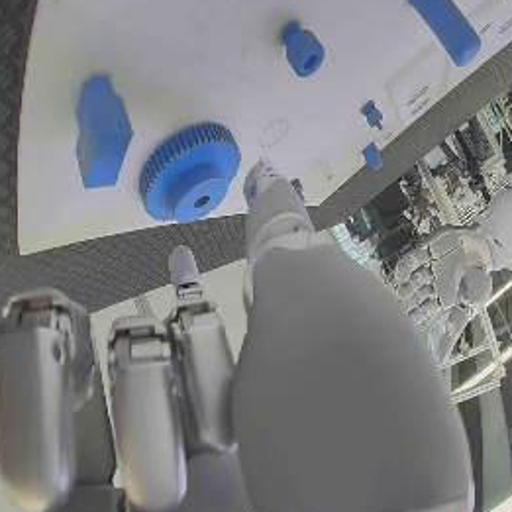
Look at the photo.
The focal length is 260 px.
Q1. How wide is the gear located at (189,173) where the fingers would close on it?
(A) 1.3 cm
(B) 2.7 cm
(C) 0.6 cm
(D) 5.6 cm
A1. (D)

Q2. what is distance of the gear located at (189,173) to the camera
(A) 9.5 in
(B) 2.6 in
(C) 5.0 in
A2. (C)

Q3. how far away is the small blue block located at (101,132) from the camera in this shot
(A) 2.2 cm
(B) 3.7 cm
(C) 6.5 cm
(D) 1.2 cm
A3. (C)

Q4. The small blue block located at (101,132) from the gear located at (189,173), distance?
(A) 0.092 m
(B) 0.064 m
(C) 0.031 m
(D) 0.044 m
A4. (B)

